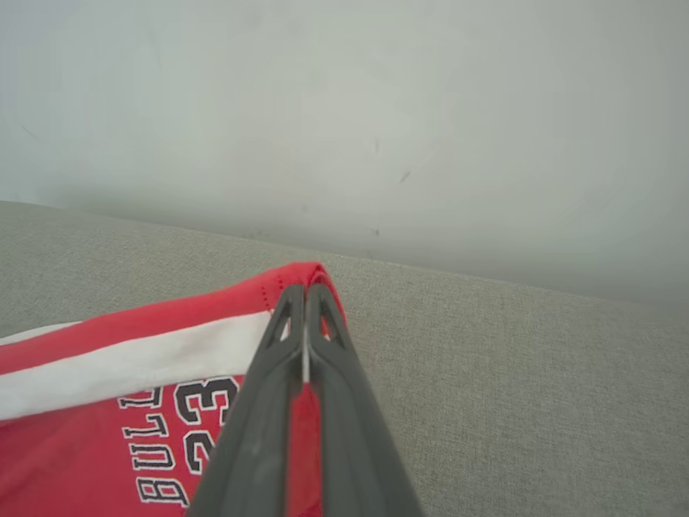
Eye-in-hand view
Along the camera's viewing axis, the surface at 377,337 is 256 millimeters out.
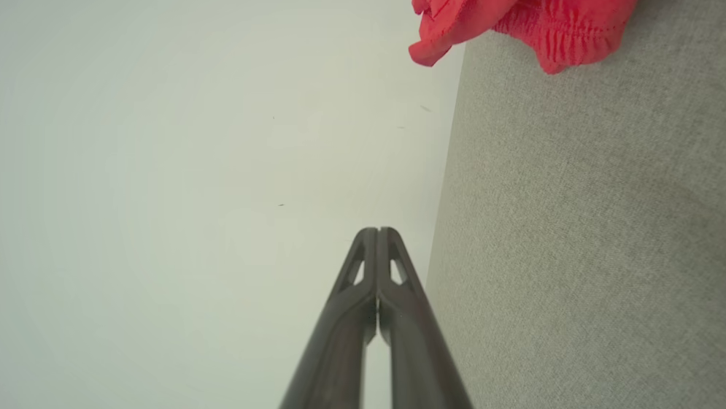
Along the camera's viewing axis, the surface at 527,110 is 217 millimeters out.
